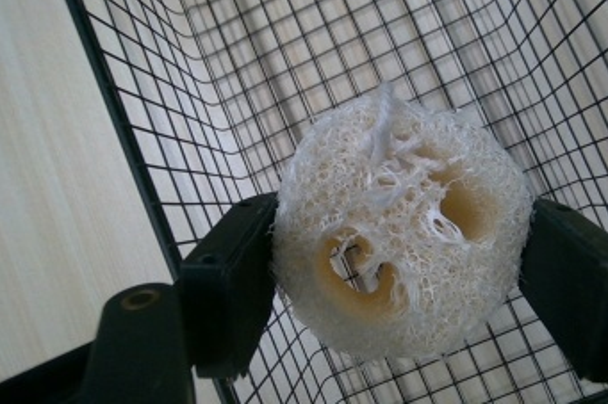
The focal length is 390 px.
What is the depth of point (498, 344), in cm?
18.1
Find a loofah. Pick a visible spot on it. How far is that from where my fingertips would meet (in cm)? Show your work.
Where the fingertips would meet: pixel (390, 212), depth ≈ 11.2 cm
Loofah: pixel (405, 200), depth ≈ 7.3 cm
Ahead = object depth - fingertip depth = 7.3 - 11.2 = -3.9 cm
Right of the fingertips ≈ 0.0 cm
Down from the fingertips ≈ -0.5 cm
Total distance = sqrt(ahead^2 + right^2 + down^2) = sqrt((-3.9)^2 + 0.0^2 + (-0.5)^2) = 3.9 cm
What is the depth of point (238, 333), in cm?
6.9
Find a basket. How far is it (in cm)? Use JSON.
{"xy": [227, 56], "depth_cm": 19.7}
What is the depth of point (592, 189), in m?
0.178
